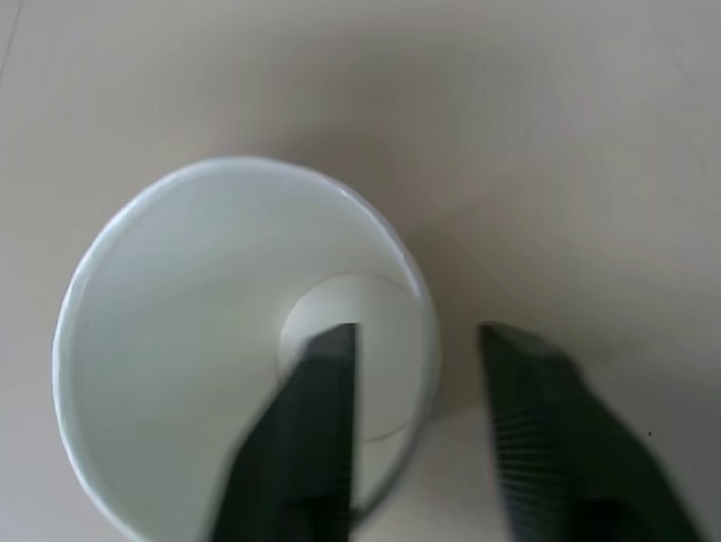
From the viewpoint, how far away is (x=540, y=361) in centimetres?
8.2

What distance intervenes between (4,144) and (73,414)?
189mm

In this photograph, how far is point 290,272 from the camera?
0.501ft

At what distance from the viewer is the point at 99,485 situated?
0.100m

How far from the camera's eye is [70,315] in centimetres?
10.5

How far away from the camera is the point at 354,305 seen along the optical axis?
162 millimetres

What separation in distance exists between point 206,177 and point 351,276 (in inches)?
2.62

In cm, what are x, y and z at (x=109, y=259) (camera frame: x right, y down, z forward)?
(-5.1, -0.2, 11.1)

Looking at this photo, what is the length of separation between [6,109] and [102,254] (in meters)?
0.182

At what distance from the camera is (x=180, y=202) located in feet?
0.359

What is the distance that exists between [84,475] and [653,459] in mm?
97

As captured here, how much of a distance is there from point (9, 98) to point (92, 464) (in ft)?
0.682

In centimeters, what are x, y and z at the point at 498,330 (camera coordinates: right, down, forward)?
(2.4, 1.1, 9.6)

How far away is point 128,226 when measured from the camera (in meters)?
0.109

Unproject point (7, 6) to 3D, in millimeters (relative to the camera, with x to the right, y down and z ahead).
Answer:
(-158, -119, 249)

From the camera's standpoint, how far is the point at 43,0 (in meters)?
0.242

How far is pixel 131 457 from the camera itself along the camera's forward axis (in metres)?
0.108
